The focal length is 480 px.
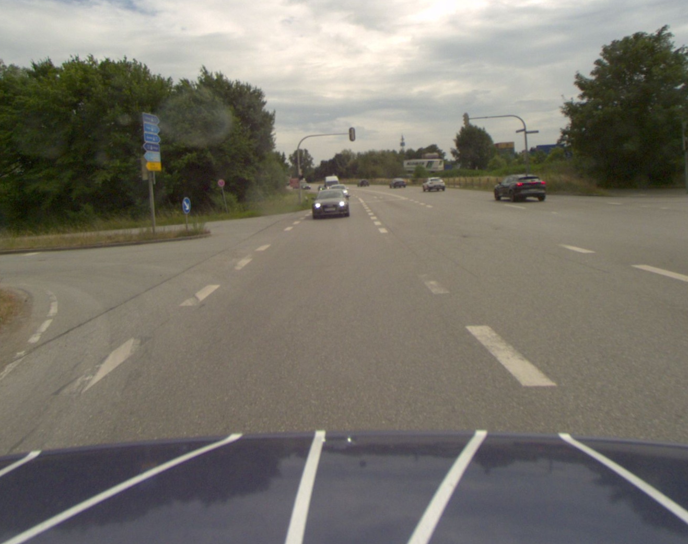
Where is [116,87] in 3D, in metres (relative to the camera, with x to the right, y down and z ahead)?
(-14.24, -11.37, 27.47)

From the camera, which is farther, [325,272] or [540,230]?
[540,230]

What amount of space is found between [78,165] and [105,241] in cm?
1450

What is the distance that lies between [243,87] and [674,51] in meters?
28.9

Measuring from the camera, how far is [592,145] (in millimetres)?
33842

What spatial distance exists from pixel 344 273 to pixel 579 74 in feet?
109

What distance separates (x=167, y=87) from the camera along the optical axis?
95.2 feet

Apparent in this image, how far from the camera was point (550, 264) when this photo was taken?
8.85 metres

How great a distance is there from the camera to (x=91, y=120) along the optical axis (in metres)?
28.1

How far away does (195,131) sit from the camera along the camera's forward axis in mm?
30576

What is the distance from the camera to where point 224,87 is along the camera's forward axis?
3376 cm

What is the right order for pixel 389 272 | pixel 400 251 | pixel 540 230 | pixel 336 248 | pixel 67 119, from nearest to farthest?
1. pixel 389 272
2. pixel 400 251
3. pixel 336 248
4. pixel 540 230
5. pixel 67 119

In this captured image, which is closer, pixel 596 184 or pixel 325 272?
pixel 325 272

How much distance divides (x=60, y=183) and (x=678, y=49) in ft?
130

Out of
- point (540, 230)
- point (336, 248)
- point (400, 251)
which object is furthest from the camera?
point (540, 230)

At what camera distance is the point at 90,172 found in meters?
31.2

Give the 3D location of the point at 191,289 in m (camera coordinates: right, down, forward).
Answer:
(-2.79, 0.29, 8.68)

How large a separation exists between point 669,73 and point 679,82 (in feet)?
3.34

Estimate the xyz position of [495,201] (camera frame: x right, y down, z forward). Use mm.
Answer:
(8218, -3906, 26233)

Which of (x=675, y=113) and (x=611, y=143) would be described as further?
(x=611, y=143)

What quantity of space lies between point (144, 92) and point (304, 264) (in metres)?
22.7

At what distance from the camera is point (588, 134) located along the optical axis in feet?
109

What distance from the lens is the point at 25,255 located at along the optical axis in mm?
17341
